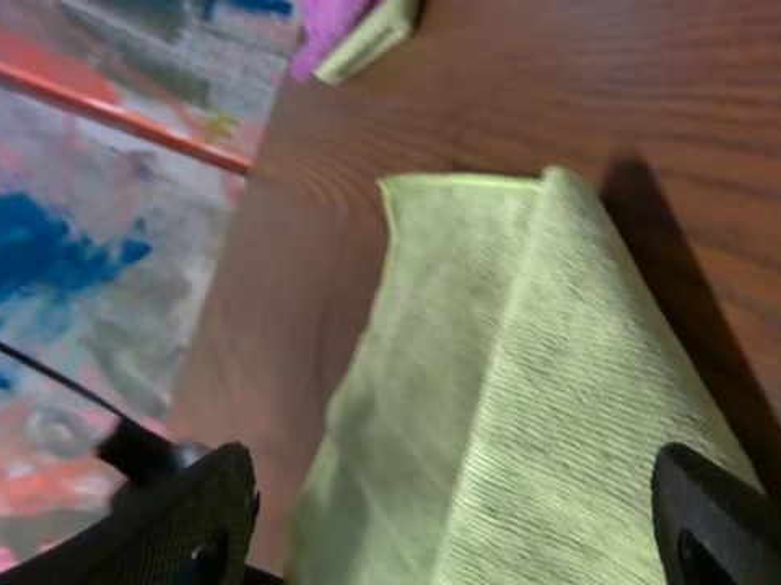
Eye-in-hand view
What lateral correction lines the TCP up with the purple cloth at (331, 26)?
left 10.2 centimetres

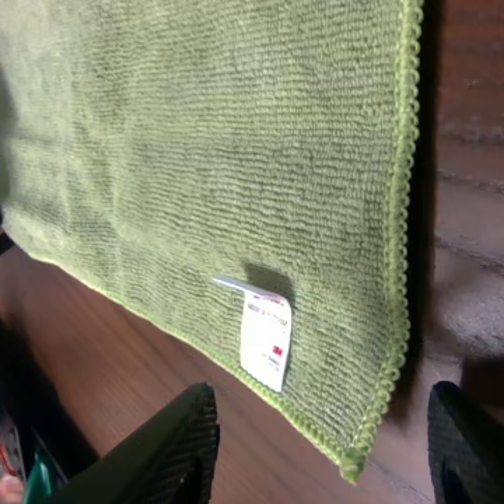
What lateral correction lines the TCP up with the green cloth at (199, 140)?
left 3.8 centimetres

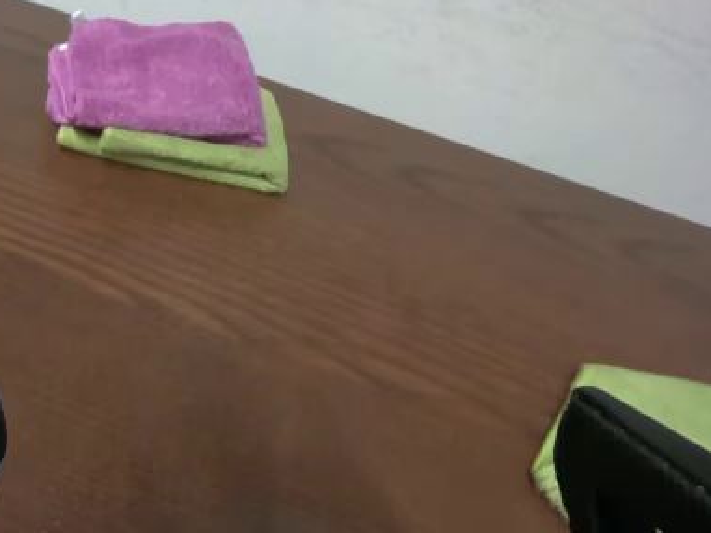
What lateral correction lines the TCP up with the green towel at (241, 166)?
left 2.6 centimetres

